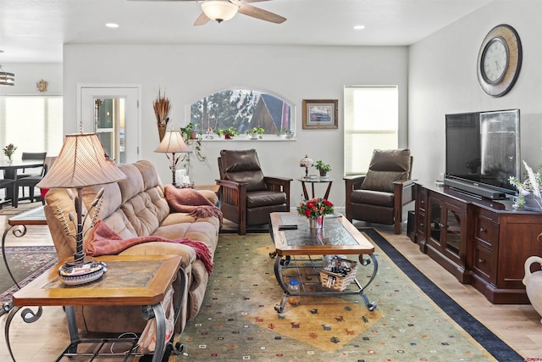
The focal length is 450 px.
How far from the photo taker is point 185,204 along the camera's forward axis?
15.4ft

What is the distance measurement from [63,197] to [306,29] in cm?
413

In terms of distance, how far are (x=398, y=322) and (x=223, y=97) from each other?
4.79m

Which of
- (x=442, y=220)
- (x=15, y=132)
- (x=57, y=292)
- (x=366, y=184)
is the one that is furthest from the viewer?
(x=15, y=132)

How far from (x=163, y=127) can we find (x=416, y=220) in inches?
149

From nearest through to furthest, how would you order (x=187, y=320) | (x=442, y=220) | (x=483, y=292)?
(x=187, y=320), (x=483, y=292), (x=442, y=220)

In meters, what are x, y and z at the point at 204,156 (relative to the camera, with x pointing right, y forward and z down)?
(-1.01, 6.77, -0.37)

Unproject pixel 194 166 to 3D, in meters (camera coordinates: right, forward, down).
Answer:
(-1.17, 6.79, -0.22)

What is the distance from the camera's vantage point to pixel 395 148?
6895mm

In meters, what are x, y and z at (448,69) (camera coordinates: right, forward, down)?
(2.14, 5.40, -1.35)

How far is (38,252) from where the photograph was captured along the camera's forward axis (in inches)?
185

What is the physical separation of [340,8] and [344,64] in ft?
6.66

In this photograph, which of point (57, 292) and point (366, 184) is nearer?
point (57, 292)

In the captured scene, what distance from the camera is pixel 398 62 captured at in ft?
22.4

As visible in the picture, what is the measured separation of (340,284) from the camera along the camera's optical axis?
10.8 feet

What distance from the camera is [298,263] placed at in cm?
417

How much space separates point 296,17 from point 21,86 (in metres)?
6.08

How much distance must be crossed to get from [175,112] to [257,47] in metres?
1.56

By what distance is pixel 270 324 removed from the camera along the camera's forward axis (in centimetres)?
292

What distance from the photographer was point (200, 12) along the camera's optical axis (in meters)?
4.88

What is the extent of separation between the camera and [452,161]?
4.54 metres

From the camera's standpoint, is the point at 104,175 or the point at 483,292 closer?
the point at 104,175

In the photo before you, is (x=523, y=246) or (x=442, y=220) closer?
(x=523, y=246)
